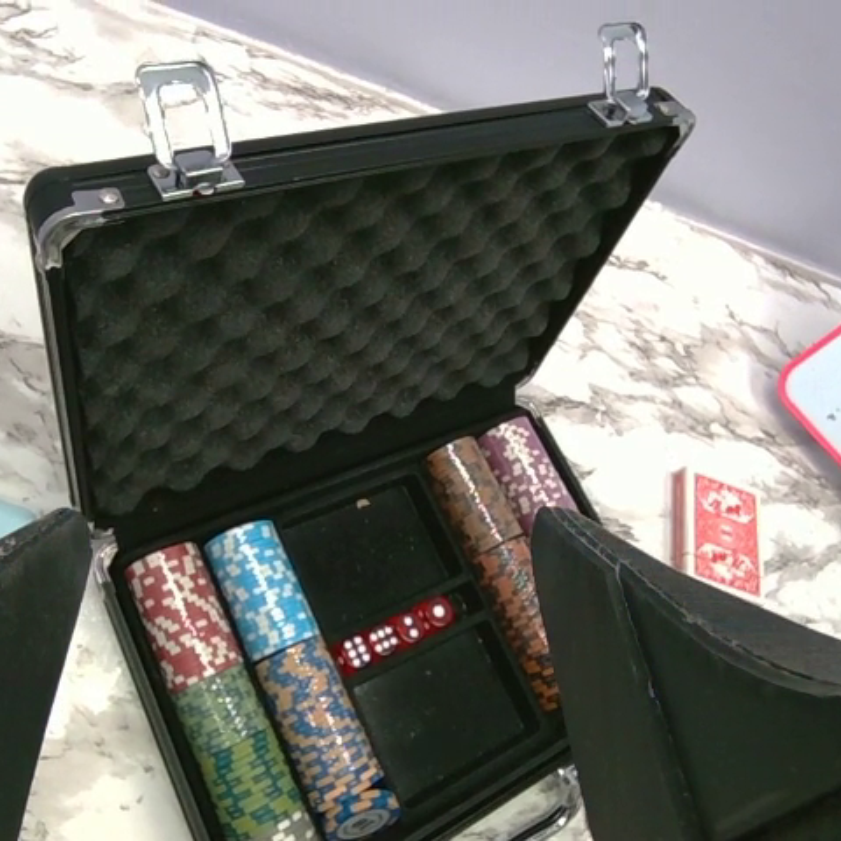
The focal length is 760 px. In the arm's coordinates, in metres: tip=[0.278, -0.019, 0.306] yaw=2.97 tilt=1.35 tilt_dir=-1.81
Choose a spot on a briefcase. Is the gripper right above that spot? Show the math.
Briefcase: pixel (314, 288)
Where the gripper would land: (169, 697)
Gap right in the picture ≈ 0.031 m
Gap up in the picture ≈ 0.154 m
Picture right, in the arm's axes = (cos(yaw), sin(yaw)) = (cos(2.97), sin(2.97)) = (-0.985, 0.171)
Picture up, in the arm's axes = (-sin(yaw), cos(yaw)) = (-0.171, -0.985)
Move = gap right × picture right + gap up × picture up = 0.031 × (-0.985, 0.171) + 0.154 × (-0.171, -0.985) = (-0.057, -0.146) m
Target = tip + move = (0.278, -0.019) + (-0.057, -0.146) = (0.221, -0.165) m
Distance to move = √((-0.057)² + (-0.146)²) = 0.157 m
Lined up (within 0.02 m)? 0.157 ≥ 0.02, so no
